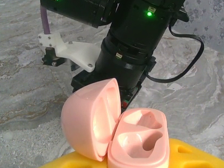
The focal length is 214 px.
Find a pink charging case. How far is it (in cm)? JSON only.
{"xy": [137, 160], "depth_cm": 6.3}
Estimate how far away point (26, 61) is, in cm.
38.8
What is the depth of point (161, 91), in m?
0.427
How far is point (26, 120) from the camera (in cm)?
30.7
